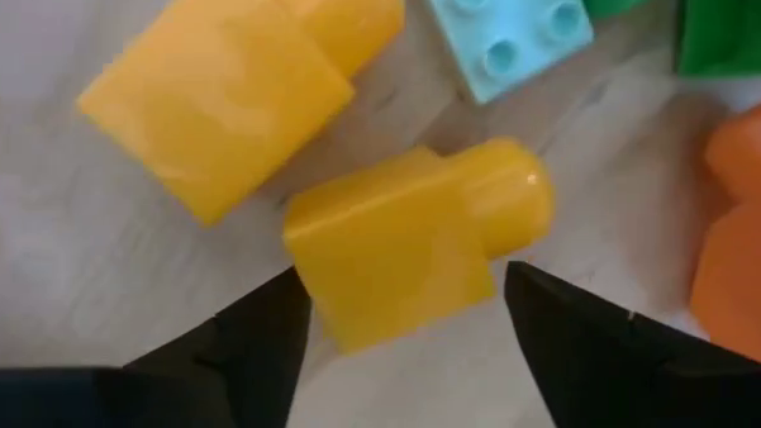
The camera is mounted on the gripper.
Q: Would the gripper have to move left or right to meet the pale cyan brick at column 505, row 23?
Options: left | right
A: right
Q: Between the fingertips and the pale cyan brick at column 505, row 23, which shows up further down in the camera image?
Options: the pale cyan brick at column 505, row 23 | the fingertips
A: the fingertips
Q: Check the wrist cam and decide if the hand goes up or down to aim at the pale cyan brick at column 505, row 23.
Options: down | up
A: up
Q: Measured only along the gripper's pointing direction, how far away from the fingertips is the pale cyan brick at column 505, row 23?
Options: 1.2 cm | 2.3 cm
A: 1.2 cm
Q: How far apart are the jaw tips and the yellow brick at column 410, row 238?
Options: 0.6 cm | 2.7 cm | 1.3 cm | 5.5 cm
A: 2.7 cm
